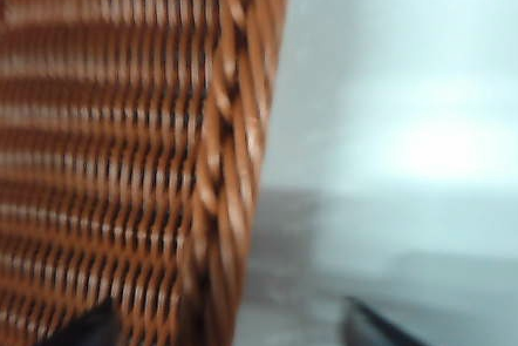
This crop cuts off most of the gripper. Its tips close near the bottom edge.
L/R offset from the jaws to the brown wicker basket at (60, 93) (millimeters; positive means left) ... +71
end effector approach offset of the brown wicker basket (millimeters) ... 117
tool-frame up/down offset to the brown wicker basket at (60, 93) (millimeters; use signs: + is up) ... +38
